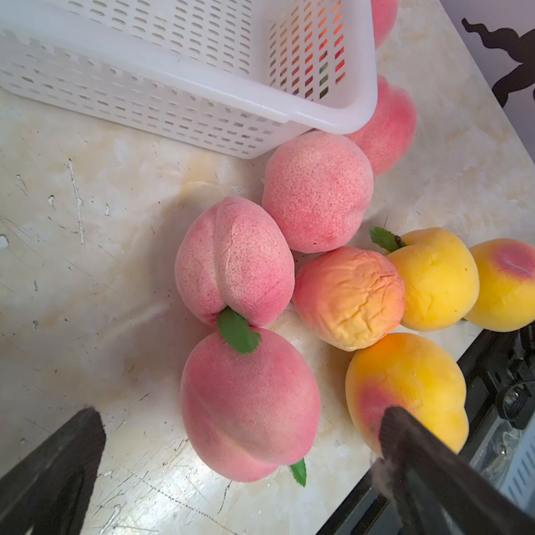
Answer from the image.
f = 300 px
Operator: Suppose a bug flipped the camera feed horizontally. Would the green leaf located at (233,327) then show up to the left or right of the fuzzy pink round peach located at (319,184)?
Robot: right
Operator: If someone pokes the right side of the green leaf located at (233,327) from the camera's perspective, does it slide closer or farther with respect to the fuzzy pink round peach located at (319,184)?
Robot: farther
